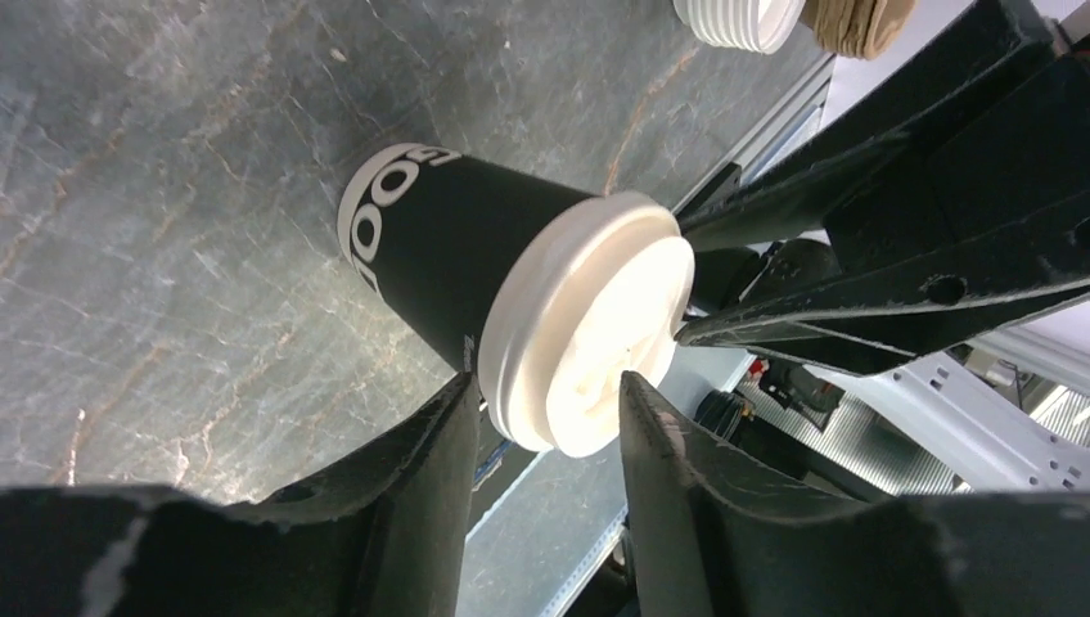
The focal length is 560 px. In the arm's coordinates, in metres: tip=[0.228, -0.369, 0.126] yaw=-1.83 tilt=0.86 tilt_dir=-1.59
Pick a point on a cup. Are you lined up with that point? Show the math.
Cup: pixel (531, 273)
Going straight down, the gripper lands at: (532, 370)
Offset right in the image ≈ 0.011 m
Offset up in the image ≈ 0.022 m
Image right, in the arm's axes = (cos(yaw), sin(yaw)) = (cos(-1.83), sin(-1.83)) = (-0.256, -0.967)
Image up, in the arm's axes = (-sin(yaw), cos(yaw)) = (0.967, -0.256)
Move = offset right × image right + offset up × image up = 0.011 × (-0.256, -0.967) + 0.022 × (0.967, -0.256) = (0.018, -0.016) m
Goal = tip + move = (0.228, -0.369) + (0.018, -0.016) = (0.246, -0.385) m
Length of the move = √(0.018² + (-0.016)²) = 0.024 m
Lined up (within 0.02 m)? 0.024 ≥ 0.02, so no
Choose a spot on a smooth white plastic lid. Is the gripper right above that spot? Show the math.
Smooth white plastic lid: pixel (588, 307)
Going straight down, the gripper lands at: (532, 370)
Offset right in the image ≈ 0.014 m
Offset up in the image ≈ 0.017 m
Image right, in the arm's axes = (cos(yaw), sin(yaw)) = (cos(-1.83), sin(-1.83)) = (-0.256, -0.967)
Image up, in the arm's axes = (-sin(yaw), cos(yaw)) = (0.967, -0.256)
Move = offset right × image right + offset up × image up = 0.014 × (-0.256, -0.967) + 0.017 × (0.967, -0.256) = (0.013, -0.018) m
Goal = tip + move = (0.228, -0.369) + (0.013, -0.018) = (0.241, -0.387) m
Length of the move = √(0.013² + (-0.018)²) = 0.022 m
Lined up (within 0.02 m)? 0.022 ≥ 0.02, so no
